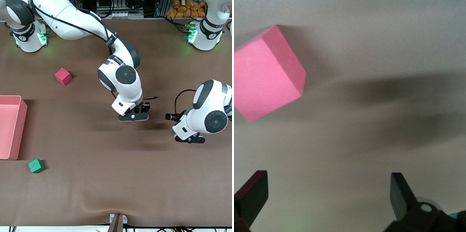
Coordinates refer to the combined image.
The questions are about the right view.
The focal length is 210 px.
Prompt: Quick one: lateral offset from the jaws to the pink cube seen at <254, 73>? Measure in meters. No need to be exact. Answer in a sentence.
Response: Laterally, the pink cube seen at <254, 73> lies away from the gripper tips by 0.06 meters left.

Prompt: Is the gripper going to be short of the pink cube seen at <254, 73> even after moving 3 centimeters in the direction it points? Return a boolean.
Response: false

